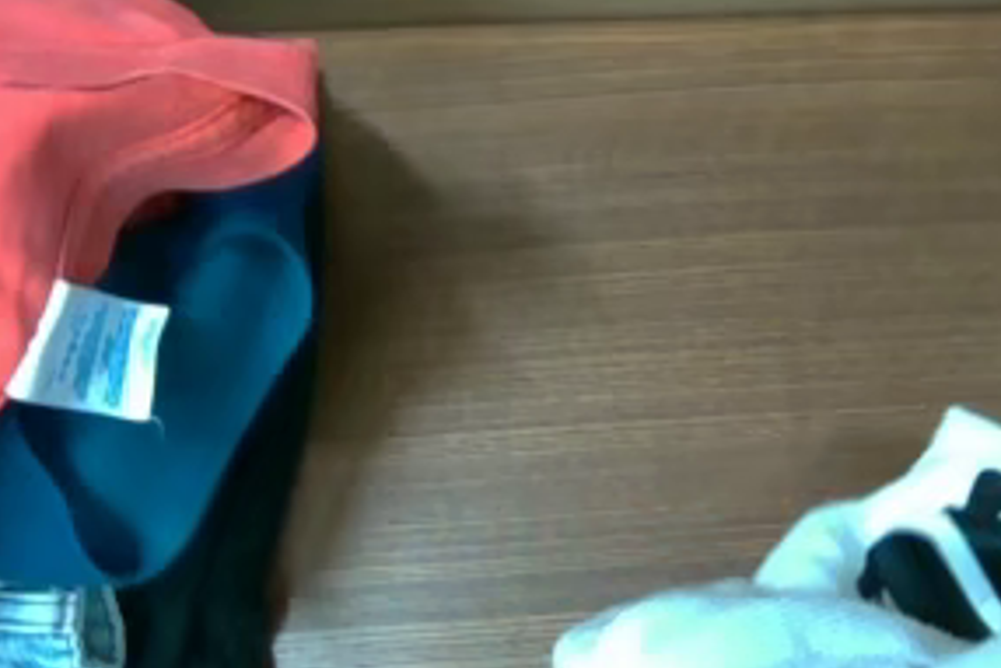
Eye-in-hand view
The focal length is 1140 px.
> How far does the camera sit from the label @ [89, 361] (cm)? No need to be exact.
Its depth is about 32 cm.
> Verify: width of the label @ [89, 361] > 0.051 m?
no
